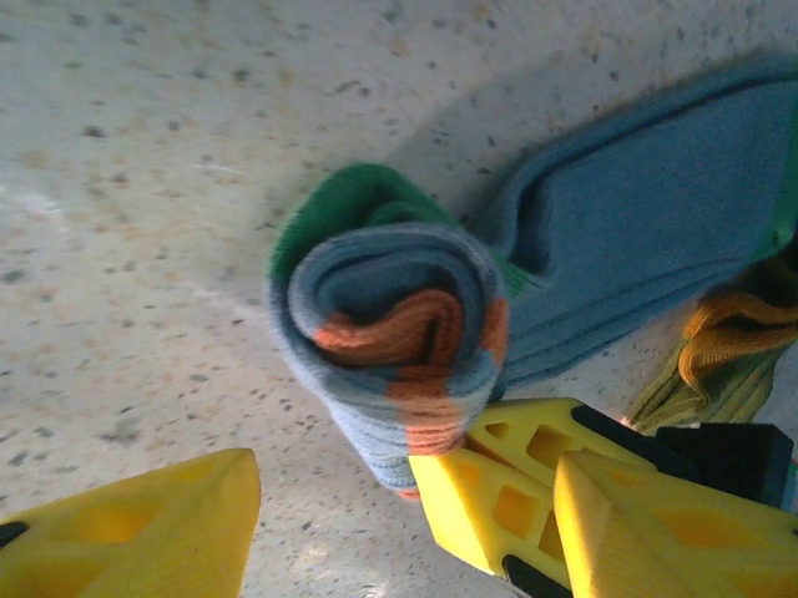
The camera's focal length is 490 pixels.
Which way is the olive-green sock at (717, 361) from the fingertips, left or right, and how far?
right by 136 mm
Project the fingertip-to-olive-green sock at (717, 361) vector onto the approach axis: how long is it?
110 mm
If the end effector wanted to touch the grey-blue sock at (387, 355), how should it shift along each of its own axes?
left by 4 mm, up by 16 mm, forward by 18 mm
